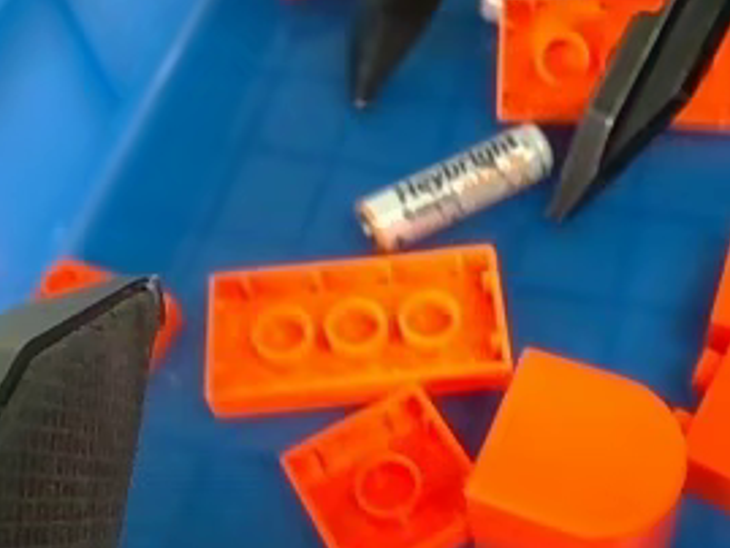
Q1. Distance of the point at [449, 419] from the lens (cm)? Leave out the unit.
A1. 20.9

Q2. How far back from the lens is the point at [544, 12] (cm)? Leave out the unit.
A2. 25.4

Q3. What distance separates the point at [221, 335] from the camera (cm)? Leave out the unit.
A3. 22.0

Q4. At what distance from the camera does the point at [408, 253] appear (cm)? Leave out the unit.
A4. 22.0

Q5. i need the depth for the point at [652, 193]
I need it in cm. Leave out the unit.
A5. 23.6

